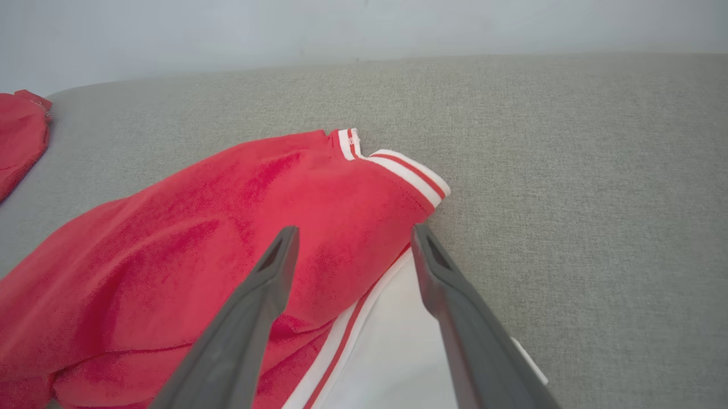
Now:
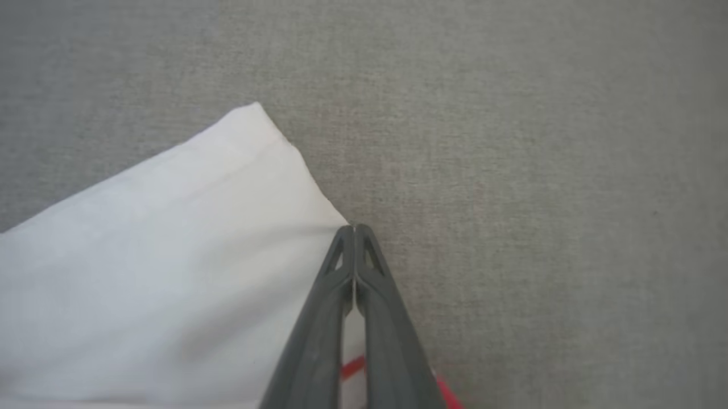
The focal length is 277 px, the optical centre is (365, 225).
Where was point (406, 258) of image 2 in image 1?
[572, 314]
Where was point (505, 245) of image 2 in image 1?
[644, 312]
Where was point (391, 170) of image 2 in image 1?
[557, 256]
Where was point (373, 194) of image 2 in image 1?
[546, 271]
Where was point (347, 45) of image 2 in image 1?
[517, 173]
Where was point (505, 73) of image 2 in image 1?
[633, 191]
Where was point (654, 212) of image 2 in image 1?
out of view
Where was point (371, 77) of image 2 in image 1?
[536, 194]
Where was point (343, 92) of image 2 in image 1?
[518, 204]
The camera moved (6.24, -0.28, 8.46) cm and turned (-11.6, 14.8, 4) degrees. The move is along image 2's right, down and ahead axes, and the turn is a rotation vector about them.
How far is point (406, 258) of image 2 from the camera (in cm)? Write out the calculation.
Same point in image 1: (572, 314)
Lens distortion: small
With the camera's turn undone = (572, 314) rotated by (11.6, -14.8, -4) degrees = (475, 237)
Disparity in x = 475 - 406 = 69 px
Pixels from centre = 475 - 365 = 110 px
Depth = (focal length × move right - pixels from centre × move ahead) / disparity = (277 × 6.24 - 110 × 8.46) / 69 = (1728.48 - 930.6) / 69 = 797.88 / 69 = 11.6 cm
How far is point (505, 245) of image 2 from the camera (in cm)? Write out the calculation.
Same point in image 1: (644, 312)
Lens distortion: too large to triangulate
Depth ≈ 11.0 cm
